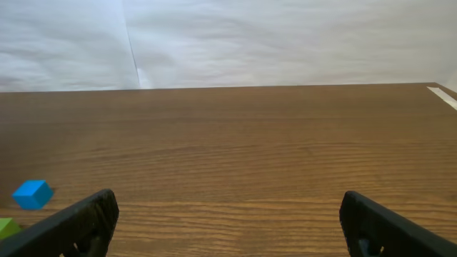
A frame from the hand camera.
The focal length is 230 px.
Does the green block at pixel (11, 225) lie within pixel columns width / 2 to width?
=> no
Once the photo is flipped left to right, which side of the frame holds the blue cube at pixel (32, 195), right or left?
=> right
